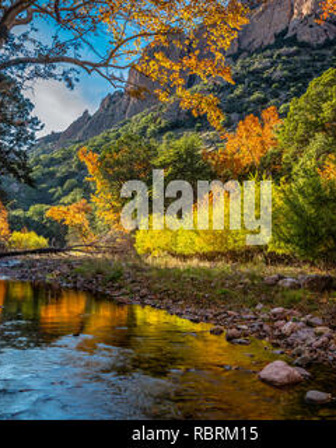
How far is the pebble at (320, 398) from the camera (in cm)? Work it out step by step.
Edge pixels: (305, 395), (332, 399)
True span ≈ 29.5 cm
Span in pixels = √((332 - 305)² + (399 - 395)²) = 27 px
Focal length ≈ 360 px
Depth = focal length · true span / span in pixels = 360 · 29.5 / 27 = 393.3 cm
